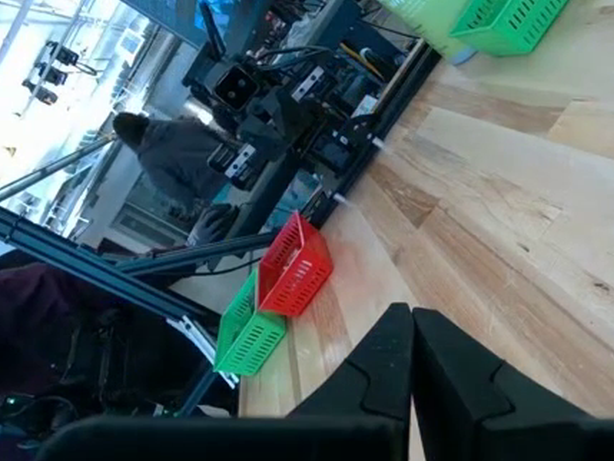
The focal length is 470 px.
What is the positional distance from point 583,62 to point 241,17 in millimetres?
1035

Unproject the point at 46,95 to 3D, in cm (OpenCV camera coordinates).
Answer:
(-197.8, -103.8, 386.5)

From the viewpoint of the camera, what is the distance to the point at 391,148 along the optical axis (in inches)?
26.52

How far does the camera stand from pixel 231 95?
1.853 feet

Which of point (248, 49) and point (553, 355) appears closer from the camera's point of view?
point (553, 355)

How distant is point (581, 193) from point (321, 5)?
3.932ft

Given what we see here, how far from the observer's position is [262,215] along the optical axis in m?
1.171

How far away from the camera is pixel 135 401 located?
88.2 cm

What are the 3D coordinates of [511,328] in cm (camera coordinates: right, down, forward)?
(13.5, 6.5, 28.9)

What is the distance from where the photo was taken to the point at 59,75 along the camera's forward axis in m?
3.852

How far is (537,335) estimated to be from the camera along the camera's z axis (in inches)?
10.51

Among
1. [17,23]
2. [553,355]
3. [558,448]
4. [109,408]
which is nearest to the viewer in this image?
[558,448]

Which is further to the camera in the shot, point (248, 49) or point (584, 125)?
point (248, 49)

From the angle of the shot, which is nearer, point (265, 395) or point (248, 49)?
point (265, 395)

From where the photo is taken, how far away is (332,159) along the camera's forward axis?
74.9cm

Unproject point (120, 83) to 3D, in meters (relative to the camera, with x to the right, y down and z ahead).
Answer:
(-1.479, -1.183, 3.991)

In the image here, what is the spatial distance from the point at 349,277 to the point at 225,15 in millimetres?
968

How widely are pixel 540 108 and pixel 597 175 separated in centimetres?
12.2

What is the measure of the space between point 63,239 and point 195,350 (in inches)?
11.85

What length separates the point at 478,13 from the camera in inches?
20.88

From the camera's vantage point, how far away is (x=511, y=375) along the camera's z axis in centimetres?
6.6

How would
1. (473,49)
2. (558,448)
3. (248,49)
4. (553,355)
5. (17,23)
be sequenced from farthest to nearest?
(17,23)
(248,49)
(473,49)
(553,355)
(558,448)

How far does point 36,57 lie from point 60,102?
1.102 feet
